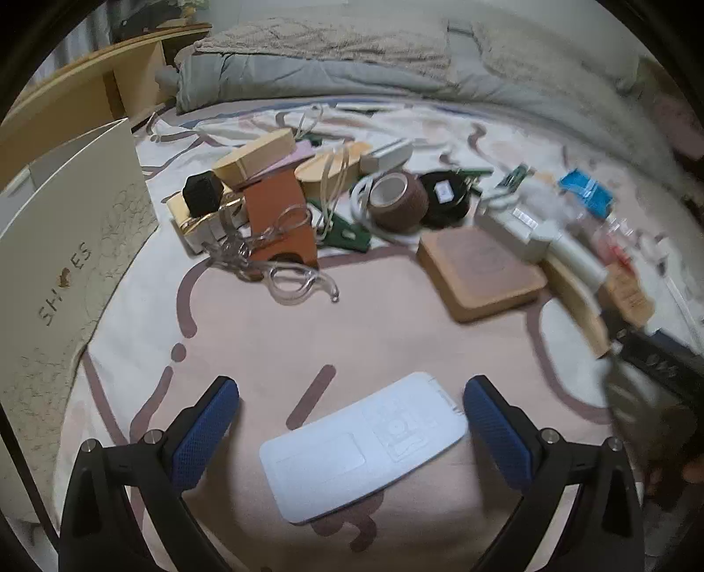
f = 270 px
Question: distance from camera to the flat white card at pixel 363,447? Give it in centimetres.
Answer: ~9.8 centimetres

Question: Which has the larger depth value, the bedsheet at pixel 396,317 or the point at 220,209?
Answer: The point at 220,209

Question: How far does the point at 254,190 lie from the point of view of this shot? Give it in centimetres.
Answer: ~19.3 centimetres

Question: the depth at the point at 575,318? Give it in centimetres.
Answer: ~13.7 centimetres

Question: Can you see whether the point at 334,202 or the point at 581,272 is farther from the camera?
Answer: The point at 334,202

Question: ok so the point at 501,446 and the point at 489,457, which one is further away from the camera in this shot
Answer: The point at 489,457

